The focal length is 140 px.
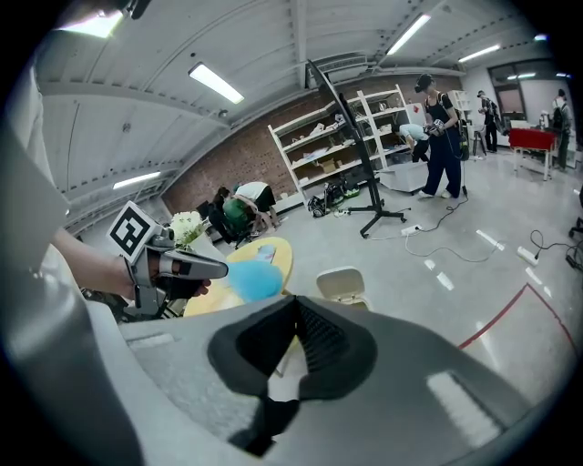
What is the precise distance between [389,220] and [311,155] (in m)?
2.025

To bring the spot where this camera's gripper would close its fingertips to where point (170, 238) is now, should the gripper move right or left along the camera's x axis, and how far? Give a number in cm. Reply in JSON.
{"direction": "left", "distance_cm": 21.2}

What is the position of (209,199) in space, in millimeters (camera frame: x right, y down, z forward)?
(-2624, -885, 3752)

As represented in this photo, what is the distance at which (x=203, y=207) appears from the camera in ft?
11.608

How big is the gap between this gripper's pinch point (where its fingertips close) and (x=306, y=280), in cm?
133.7

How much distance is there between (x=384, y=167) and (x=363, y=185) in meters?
0.631

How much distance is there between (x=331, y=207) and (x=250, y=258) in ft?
7.340

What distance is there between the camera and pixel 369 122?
221.0 centimetres

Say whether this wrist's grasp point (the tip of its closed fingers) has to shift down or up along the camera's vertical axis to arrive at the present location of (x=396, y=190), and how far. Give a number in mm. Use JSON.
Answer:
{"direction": "up", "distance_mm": 733}

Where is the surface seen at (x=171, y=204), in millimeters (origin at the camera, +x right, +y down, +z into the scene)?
(-4366, -866, 3874)

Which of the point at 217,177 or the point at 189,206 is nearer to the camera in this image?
the point at 217,177

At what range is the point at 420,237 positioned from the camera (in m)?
1.087

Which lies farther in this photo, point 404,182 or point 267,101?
point 267,101

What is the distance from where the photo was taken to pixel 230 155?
3220 mm

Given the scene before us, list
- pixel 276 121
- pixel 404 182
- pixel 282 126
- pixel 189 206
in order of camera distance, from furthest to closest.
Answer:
pixel 189 206 > pixel 276 121 > pixel 282 126 > pixel 404 182

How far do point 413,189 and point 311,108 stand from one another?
2837 mm

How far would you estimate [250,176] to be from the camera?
344.9 cm

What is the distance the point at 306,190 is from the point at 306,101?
2.229 metres

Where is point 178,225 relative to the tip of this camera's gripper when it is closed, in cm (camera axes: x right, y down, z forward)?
(-38.3, -6.5, 27.5)

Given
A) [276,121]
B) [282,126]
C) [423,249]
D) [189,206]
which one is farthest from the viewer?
[189,206]

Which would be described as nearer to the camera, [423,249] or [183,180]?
[423,249]

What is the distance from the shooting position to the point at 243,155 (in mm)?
3216

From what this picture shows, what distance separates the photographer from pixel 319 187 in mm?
3422

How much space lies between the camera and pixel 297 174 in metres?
3.291

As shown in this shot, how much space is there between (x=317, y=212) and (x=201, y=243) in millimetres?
2172

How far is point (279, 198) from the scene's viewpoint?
3.682 meters

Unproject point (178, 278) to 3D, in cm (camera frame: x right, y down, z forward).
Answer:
(-17.8, 7.6, 16.8)
